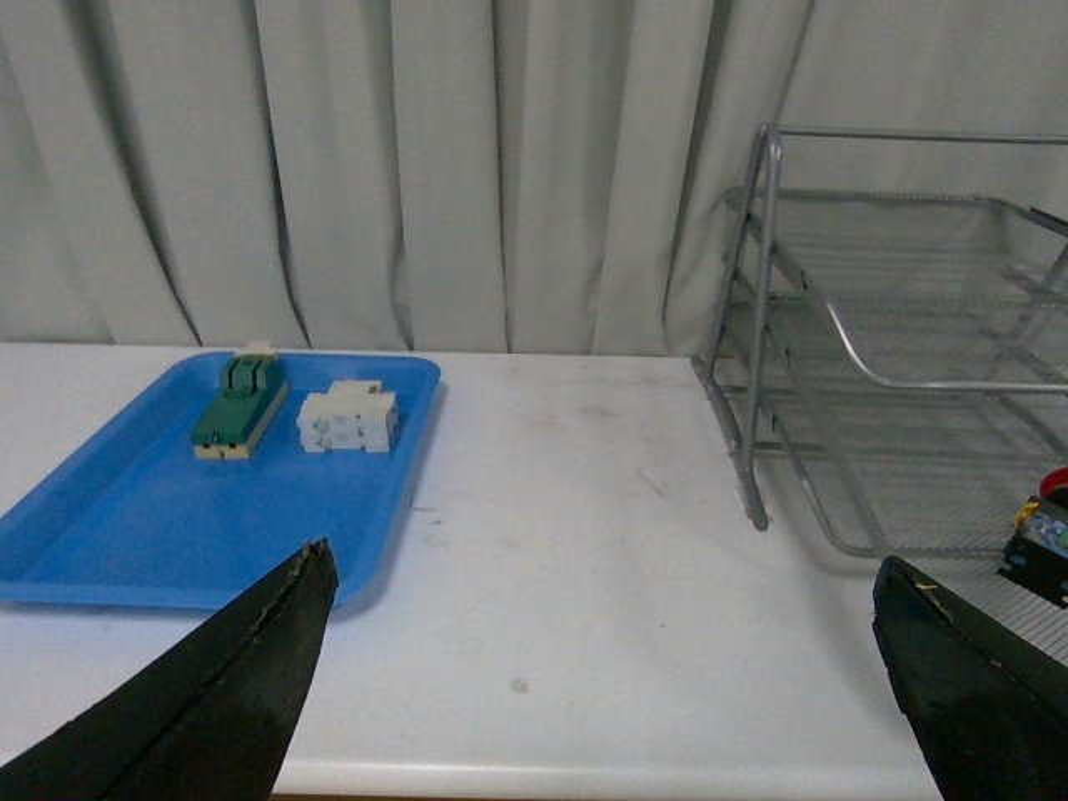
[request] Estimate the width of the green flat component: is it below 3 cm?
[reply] no
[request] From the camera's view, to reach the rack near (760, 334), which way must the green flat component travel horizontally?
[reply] right
